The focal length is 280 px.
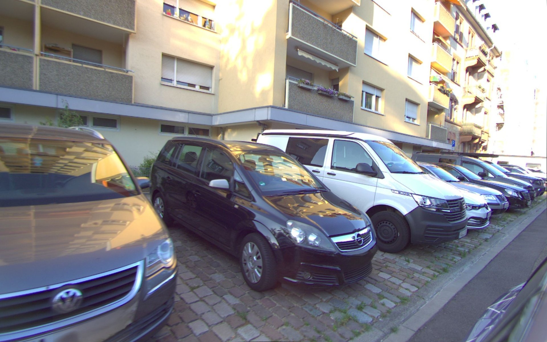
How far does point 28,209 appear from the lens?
1.98 metres

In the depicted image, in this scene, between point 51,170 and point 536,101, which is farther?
point 536,101

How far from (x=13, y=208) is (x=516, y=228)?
9.62m

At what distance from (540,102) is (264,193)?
206 feet

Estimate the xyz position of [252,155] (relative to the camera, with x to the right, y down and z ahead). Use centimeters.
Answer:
(-26, -18, 415)

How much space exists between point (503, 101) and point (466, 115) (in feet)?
45.4

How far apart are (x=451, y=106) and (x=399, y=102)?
8.09m

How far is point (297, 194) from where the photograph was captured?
3.45 metres

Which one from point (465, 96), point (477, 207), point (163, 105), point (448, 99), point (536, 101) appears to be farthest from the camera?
point (536, 101)

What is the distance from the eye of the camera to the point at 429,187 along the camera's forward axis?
444cm

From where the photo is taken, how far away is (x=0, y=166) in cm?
299

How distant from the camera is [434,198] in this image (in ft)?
14.2

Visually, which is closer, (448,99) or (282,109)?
(282,109)

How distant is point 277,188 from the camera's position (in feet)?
11.8

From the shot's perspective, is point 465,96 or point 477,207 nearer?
point 477,207

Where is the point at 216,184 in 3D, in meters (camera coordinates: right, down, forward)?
(-0.67, 0.20, 3.55)

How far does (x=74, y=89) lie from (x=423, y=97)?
20.1 m

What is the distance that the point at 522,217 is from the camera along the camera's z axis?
8.53 m

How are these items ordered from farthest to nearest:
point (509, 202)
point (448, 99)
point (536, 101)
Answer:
point (536, 101) > point (448, 99) > point (509, 202)

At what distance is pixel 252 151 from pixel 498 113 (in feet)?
137

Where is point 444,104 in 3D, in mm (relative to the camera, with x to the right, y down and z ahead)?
(13305, -4623, 21581)

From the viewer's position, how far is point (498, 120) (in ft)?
108

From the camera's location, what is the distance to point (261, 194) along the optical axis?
3264mm
